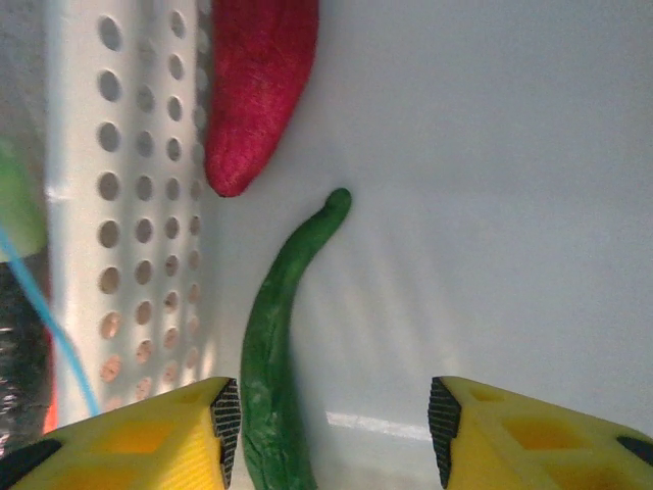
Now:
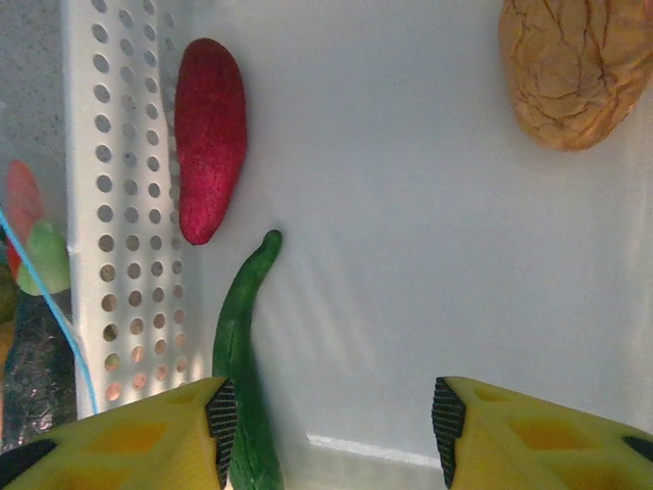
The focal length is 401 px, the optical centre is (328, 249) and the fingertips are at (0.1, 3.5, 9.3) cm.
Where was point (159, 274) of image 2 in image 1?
[174, 236]
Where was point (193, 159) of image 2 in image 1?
[244, 69]
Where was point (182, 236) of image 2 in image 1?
[206, 184]
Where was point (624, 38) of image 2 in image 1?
out of view
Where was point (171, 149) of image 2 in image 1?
[201, 51]
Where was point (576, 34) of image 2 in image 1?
out of view
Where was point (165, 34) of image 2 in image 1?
out of view
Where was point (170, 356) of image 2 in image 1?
[181, 349]
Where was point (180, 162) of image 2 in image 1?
[217, 72]
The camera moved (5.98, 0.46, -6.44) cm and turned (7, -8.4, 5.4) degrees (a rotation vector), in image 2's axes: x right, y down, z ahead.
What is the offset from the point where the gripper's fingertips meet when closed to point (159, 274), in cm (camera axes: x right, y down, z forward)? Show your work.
Match in image 1: (174, 236)
Lens distortion: small
With the camera's turn undone = (174, 236) rotated by (-7, 8.4, -5.4) degrees = (239, 296)
Disparity in x = 239 - 159 = 80 px
Pixels from centre = 239 - 328 = -89 px
Depth = (focal length * move right - pixels from centre * move ahead) / disparity = (401 * 5.98 - (-89) * (-6.44)) / 80 = (2397.98 - 573.16) / 80 = 1824.82 / 80 = 22.8 cm
Right of the camera = (x - centre x) * depth / focal length = (159 - 328) * 22.8 / 401 = -9.6 cm
Down from the camera = (y - centre y) * depth / focal length = (274 - 249) * 22.8 / 401 = 1.4 cm
Offset = (right, down, depth) - fingertips = (-9.6, 1.4, 22.8) - (0.1, 3.5, 9.3) = (-9.7, -2.1, 13.5) cm
Would closing now pinch that exact spot? no
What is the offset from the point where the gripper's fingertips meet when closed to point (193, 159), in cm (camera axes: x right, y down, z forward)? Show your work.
Match in image 1: (244, 69)
Lens distortion: small
With the camera's turn undone = (244, 69) rotated by (-7, 8.4, -5.4) degrees = (293, 134)
Disparity in x = 293 - 193 = 100 px
Pixels from centre = 293 - 328 = -35 px
Depth = (focal length * move right - pixels from centre * move ahead) / disparity = (401 * 5.98 - (-35) * (-6.44)) / 100 = (2397.98 - 225.4) / 100 = 2172.58 / 100 = 21.7 cm
Right of the camera = (x - centre x) * depth / focal length = (193 - 328) * 21.7 / 401 = -7.3 cm
Down from the camera = (y - centre y) * depth / focal length = (159 - 249) * 21.7 / 401 = -4.9 cm
Offset = (right, down, depth) - fingertips = (-7.3, -4.9, 21.7) - (0.1, 3.5, 9.3) = (-7.4, -8.4, 12.4) cm
Would closing now pinch that exact spot? no
